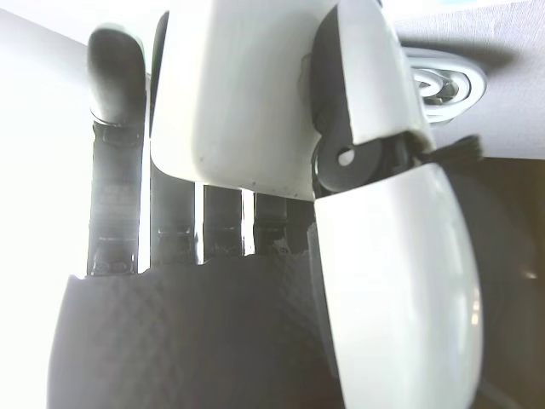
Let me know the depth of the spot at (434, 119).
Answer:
~21.4 cm
